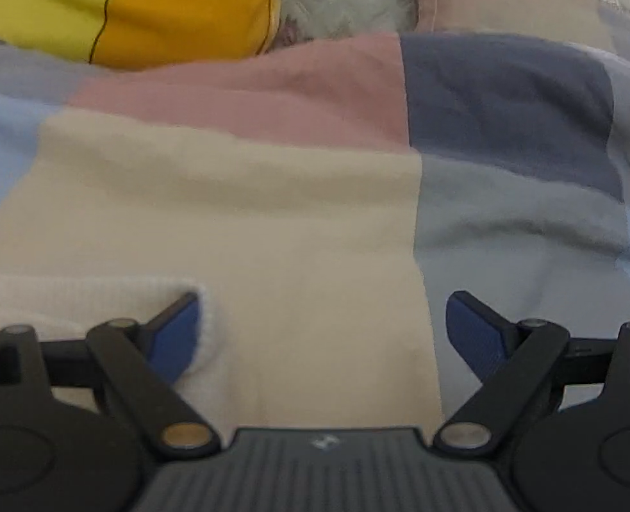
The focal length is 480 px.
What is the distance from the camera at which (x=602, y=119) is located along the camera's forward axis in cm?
33.5

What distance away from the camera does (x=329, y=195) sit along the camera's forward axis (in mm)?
299

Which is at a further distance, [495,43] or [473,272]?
[495,43]

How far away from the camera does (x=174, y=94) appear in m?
0.346

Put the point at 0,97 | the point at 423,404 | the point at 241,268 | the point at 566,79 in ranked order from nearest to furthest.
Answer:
the point at 423,404 < the point at 241,268 < the point at 0,97 < the point at 566,79

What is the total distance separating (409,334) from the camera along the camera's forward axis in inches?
8.78

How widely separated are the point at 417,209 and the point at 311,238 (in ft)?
0.248

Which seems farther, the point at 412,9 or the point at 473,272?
the point at 412,9

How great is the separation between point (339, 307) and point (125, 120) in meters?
0.203

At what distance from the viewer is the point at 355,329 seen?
22.3cm

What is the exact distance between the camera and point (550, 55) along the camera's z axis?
350 mm

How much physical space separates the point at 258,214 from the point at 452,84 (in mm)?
193

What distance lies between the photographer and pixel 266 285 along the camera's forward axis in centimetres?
23.7

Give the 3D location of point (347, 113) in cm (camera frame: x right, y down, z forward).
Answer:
(2.5, -10.8, 35.1)

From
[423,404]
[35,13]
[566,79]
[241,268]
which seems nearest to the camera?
[423,404]

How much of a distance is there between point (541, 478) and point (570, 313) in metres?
0.230

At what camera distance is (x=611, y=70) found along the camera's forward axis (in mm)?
343

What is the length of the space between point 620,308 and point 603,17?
46.0 centimetres

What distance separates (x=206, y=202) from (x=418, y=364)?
0.155 meters

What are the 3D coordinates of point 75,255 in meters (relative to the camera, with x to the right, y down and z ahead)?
(-0.127, 0.003, 0.232)

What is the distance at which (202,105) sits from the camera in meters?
0.342

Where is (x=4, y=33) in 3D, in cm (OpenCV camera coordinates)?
(-35.9, -23.5, 41.2)

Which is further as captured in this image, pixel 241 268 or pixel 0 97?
pixel 0 97
